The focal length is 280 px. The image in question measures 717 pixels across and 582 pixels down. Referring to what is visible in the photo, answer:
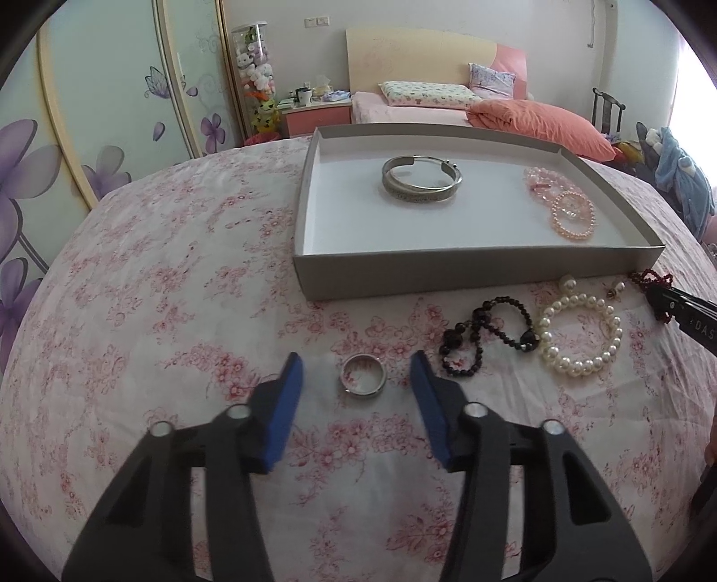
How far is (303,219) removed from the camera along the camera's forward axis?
160mm

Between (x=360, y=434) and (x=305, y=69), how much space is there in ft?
7.51

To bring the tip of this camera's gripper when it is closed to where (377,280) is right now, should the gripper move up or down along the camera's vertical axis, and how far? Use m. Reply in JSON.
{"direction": "up", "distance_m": 0.041}

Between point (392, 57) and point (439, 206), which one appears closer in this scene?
point (439, 206)

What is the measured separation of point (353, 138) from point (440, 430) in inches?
11.21

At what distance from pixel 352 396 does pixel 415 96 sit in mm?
1825

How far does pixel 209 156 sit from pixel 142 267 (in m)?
0.23

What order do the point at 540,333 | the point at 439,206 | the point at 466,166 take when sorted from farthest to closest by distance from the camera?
the point at 466,166 → the point at 439,206 → the point at 540,333

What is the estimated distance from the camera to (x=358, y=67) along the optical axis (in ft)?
4.97

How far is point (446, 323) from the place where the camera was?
14.1 centimetres

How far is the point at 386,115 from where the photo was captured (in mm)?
1287

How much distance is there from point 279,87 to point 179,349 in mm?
2252

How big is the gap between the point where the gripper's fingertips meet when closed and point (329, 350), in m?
0.01

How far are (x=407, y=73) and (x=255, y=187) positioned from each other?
206.6 cm

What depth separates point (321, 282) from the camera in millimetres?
140

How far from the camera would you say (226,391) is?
0.397ft

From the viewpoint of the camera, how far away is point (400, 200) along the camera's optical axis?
212 mm

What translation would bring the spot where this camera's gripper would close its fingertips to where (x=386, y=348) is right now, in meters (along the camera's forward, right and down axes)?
(0.004, 0.014, -0.007)

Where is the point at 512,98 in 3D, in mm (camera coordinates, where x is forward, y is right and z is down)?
(1536, 1247, -1561)

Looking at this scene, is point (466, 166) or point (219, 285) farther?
point (466, 166)

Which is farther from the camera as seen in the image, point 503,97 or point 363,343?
point 503,97

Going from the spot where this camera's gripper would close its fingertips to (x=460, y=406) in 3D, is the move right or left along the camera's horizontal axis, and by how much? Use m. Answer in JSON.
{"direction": "right", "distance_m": 0.033}

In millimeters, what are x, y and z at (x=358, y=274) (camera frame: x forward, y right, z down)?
(137, 0, -9)

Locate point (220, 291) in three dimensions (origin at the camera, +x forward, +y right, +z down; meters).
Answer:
(0.162, -0.088, 0.000)

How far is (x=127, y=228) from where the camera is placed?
0.764 ft

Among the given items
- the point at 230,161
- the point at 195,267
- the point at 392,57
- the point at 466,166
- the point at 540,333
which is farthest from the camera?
the point at 392,57

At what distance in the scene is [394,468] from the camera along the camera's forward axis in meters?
0.10
